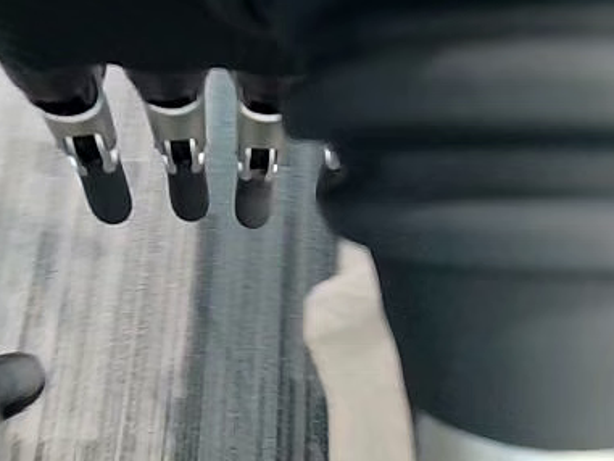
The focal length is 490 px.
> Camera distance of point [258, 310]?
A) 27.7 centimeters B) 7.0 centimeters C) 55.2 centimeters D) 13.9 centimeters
C
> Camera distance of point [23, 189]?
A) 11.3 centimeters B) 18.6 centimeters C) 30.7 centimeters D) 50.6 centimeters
D
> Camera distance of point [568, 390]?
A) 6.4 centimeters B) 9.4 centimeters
A
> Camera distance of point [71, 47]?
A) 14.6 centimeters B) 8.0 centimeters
B
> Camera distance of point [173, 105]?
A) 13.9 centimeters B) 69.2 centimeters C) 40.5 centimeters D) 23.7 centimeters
A
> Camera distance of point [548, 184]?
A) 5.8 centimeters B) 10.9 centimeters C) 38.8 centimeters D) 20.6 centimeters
A
